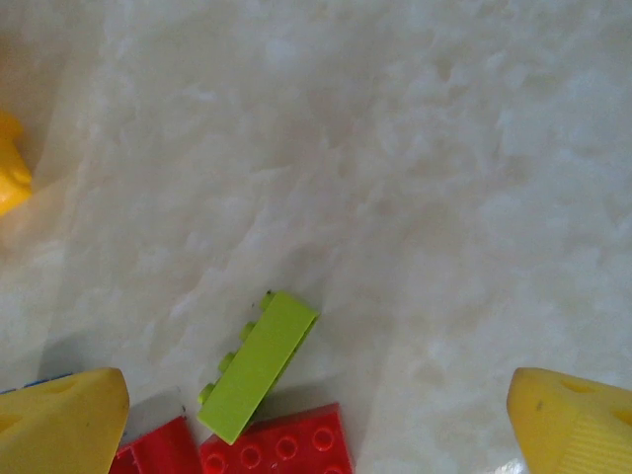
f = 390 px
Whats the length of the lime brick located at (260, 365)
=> Approx. 0.065 meters
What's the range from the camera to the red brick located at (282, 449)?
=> Approx. 0.164 meters
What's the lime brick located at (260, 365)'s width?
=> Approx. 0.022 meters
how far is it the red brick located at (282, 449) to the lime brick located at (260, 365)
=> Approx. 0.038 meters
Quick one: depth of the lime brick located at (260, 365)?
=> Approx. 0.162 meters
